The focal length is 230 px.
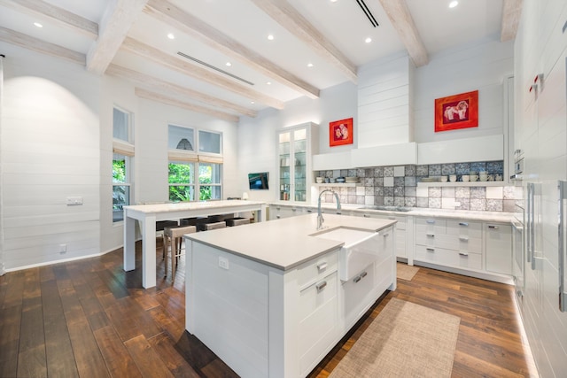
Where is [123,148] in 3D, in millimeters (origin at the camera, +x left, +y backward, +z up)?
(3121, -4520, 796)

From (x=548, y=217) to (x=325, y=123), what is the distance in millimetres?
4185

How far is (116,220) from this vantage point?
14.8 feet

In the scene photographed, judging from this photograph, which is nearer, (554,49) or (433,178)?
(554,49)

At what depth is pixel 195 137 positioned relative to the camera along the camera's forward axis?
6.04 meters

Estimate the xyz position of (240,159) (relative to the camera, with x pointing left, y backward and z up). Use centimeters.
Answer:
(127, -685, 86)

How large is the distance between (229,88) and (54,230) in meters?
3.74

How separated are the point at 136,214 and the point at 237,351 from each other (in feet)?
7.42

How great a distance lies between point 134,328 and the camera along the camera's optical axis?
6.32 ft

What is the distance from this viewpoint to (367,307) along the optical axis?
2.04 metres

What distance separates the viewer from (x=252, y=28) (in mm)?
3051

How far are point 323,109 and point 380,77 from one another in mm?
1401

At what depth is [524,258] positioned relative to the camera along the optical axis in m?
1.92

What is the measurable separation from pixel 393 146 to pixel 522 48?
1.79m

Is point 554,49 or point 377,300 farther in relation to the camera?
point 377,300

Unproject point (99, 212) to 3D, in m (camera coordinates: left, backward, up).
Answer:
(3.13, -3.94, -0.41)

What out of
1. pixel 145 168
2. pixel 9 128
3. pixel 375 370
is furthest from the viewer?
pixel 145 168

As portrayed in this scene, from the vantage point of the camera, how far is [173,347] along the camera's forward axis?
5.58ft

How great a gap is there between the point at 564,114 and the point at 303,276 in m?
1.38

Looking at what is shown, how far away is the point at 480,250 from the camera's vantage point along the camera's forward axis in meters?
2.88

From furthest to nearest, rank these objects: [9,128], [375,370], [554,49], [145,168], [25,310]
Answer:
[145,168] > [9,128] > [25,310] > [375,370] > [554,49]

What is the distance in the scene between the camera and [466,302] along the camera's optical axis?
2363 millimetres
